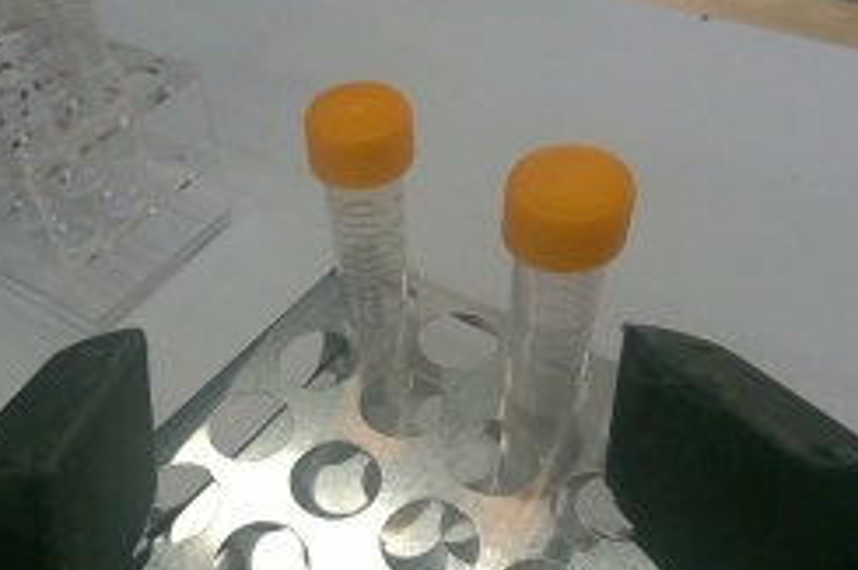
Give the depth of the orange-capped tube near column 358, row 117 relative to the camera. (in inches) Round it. approximately 6 inches
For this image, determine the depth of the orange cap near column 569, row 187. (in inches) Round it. approximately 5 inches
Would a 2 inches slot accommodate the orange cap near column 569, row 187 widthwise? yes
